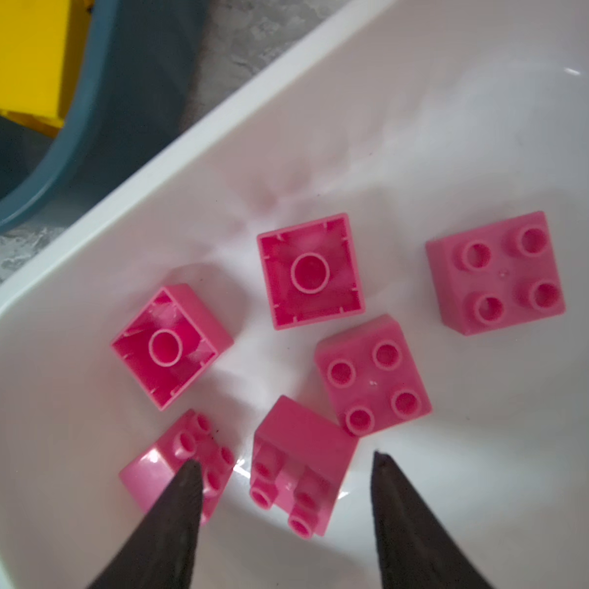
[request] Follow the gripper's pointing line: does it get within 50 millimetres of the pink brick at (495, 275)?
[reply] No
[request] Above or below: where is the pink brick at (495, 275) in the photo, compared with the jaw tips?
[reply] Above
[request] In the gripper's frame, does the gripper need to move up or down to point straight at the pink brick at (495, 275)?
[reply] up
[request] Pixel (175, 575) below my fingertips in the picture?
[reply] Yes
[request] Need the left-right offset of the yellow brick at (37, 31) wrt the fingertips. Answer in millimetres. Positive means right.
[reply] -83
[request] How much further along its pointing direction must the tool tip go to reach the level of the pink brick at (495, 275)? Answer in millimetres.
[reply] 35
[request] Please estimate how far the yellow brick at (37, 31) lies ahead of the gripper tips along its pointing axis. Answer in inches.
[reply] 3
